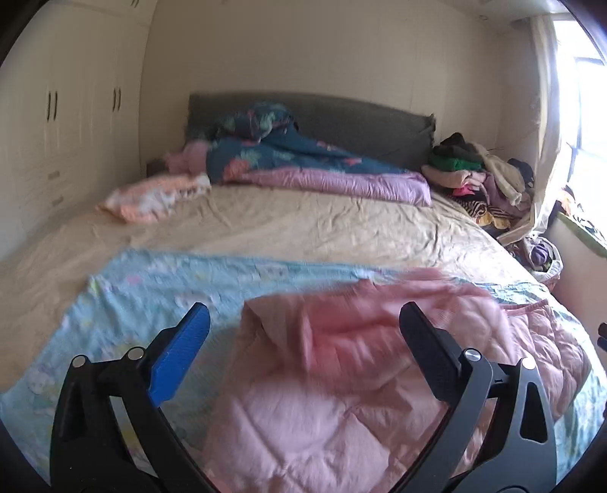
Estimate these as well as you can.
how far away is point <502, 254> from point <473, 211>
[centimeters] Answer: My estimate is 75 centimeters.
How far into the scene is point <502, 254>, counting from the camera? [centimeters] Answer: It's about 70 centimeters away.
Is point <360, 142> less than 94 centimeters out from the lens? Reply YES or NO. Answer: NO
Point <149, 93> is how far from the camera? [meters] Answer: Somewhere near 1.62 meters.
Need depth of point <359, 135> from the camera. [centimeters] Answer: Point <359, 135> sits about 167 centimeters away.
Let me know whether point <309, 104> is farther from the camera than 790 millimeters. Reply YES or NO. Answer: YES
